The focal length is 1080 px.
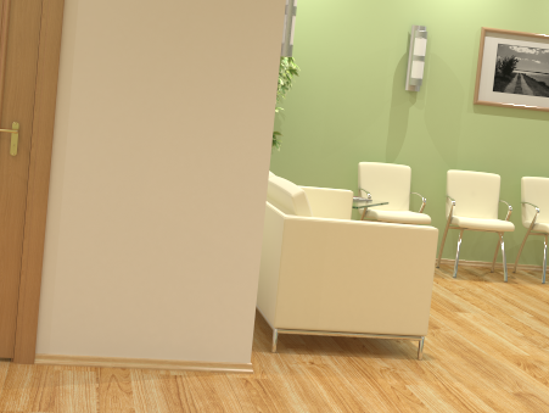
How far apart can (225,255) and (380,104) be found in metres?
4.56

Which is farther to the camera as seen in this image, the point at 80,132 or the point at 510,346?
the point at 510,346

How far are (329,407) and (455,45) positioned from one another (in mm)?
5424

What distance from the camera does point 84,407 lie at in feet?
15.1

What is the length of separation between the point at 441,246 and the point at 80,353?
490 centimetres

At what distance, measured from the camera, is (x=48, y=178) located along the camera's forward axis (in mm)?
5101

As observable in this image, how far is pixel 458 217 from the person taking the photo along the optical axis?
9116 mm

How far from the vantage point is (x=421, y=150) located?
9.67 meters

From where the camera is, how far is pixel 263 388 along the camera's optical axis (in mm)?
5148

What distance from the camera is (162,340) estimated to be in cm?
530

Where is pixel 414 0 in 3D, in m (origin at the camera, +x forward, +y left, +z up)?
(9.50, -1.24, 1.83)

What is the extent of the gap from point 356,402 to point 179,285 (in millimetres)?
1022

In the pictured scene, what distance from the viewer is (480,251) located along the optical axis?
9.88 m

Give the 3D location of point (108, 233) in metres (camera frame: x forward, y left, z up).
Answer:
(5.20, 0.79, -0.13)

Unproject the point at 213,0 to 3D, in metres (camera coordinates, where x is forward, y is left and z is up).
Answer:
(5.15, 0.29, 0.98)

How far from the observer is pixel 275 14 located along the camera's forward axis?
17.1ft

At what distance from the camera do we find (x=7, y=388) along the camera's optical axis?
15.7 feet

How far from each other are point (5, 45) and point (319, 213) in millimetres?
3304

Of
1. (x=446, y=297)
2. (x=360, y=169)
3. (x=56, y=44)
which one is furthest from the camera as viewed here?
(x=360, y=169)

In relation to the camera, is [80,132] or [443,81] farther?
[443,81]

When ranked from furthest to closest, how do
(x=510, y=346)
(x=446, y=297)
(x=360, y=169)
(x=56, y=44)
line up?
(x=360, y=169)
(x=446, y=297)
(x=510, y=346)
(x=56, y=44)

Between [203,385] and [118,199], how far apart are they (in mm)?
969

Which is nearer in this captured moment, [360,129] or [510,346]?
[510,346]
